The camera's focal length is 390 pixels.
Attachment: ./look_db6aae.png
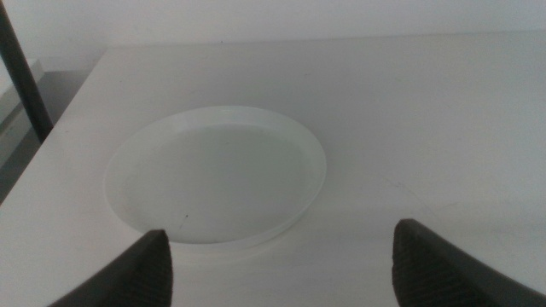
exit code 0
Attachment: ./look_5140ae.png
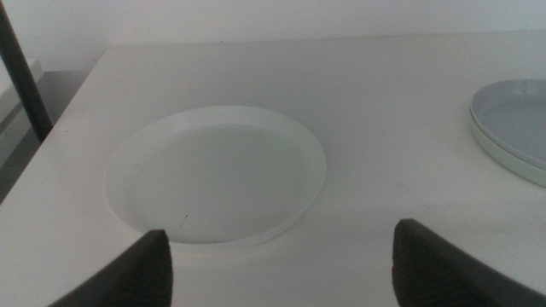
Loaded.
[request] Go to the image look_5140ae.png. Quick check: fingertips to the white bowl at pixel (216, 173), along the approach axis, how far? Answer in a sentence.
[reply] Along where the gripper points, the separation between its tips and the white bowl at pixel (216, 173) is 21.9 cm.
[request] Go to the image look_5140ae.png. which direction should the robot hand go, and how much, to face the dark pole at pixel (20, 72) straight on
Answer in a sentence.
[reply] You point straight at the dark pole at pixel (20, 72) after moving 24.6 cm left and 1.2 cm up.
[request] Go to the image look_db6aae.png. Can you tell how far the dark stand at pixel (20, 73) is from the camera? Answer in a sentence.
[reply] The dark stand at pixel (20, 73) is at a depth of 37.4 cm.
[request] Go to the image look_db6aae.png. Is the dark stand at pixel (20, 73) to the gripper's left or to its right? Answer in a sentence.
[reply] With respect to the fingers, the dark stand at pixel (20, 73) is located on the left.
